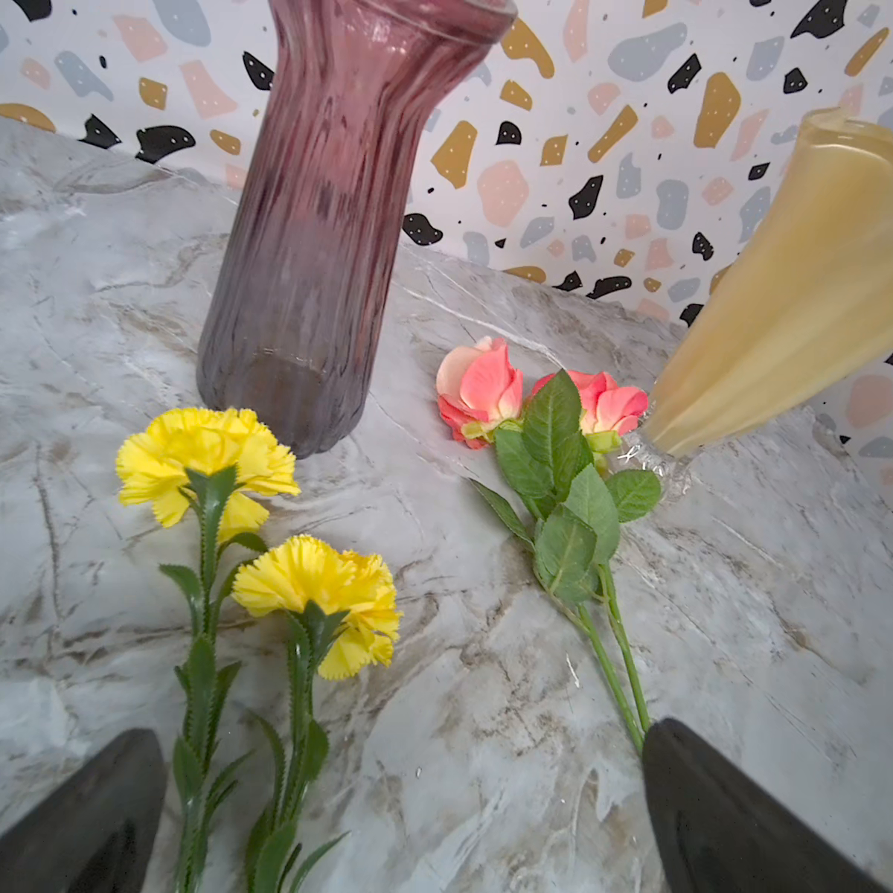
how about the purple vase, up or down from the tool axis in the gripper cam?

Up

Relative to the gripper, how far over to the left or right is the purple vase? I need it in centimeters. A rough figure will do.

Left 1 cm

